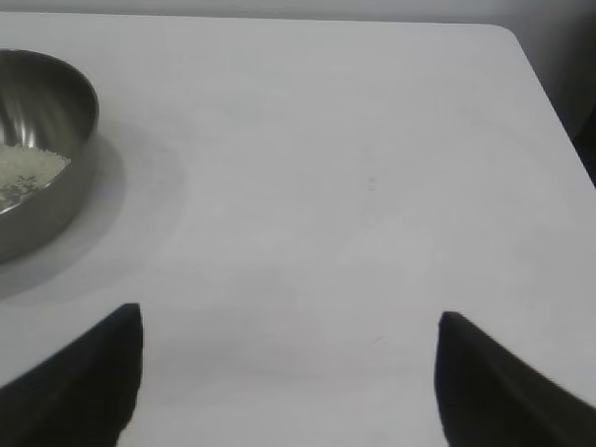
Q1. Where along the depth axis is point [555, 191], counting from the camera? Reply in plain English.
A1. Roughly 46.5 centimeters.

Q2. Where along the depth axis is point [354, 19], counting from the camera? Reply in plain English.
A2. Roughly 70.7 centimeters.

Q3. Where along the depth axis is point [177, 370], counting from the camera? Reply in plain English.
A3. Roughly 34.9 centimeters.

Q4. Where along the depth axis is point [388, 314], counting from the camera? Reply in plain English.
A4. Roughly 37.9 centimeters.

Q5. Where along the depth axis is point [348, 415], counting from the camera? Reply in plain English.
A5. Roughly 33.1 centimeters.

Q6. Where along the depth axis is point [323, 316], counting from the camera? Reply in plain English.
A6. Roughly 37.7 centimeters.

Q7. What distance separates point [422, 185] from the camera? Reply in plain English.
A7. Around 46.7 centimeters.

